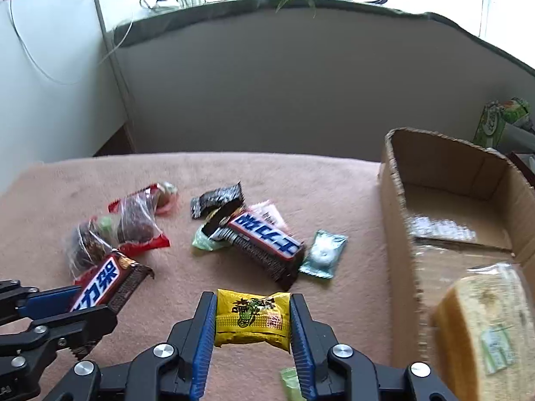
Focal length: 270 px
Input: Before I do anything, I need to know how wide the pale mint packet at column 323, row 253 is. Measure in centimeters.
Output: 2.6 centimeters.
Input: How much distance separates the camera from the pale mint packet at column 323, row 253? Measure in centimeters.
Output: 20.2 centimeters.
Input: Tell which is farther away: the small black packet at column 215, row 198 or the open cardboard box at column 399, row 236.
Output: The small black packet.
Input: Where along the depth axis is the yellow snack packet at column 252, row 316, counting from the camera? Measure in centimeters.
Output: 11.2 centimeters.
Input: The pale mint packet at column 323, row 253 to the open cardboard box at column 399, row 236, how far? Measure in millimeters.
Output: 64 millimeters.
